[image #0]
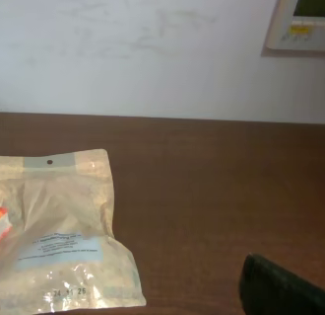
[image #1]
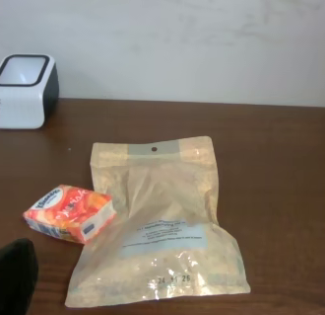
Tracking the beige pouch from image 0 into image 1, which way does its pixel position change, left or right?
right
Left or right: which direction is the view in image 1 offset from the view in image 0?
left
